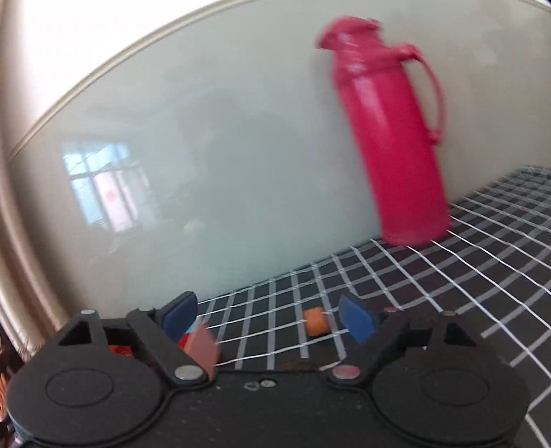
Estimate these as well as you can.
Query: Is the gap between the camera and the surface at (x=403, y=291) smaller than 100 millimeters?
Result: No
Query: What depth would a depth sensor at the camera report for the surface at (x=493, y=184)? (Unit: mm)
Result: About 451 millimeters
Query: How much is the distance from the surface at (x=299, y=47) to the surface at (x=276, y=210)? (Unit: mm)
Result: About 320 millimeters
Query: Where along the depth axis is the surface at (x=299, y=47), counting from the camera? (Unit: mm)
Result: About 425 millimeters
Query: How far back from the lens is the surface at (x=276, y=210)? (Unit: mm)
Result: About 494 millimeters
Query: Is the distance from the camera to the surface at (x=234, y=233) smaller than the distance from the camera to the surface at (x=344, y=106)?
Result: No
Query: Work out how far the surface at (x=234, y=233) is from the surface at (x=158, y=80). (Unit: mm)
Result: About 345 millimeters
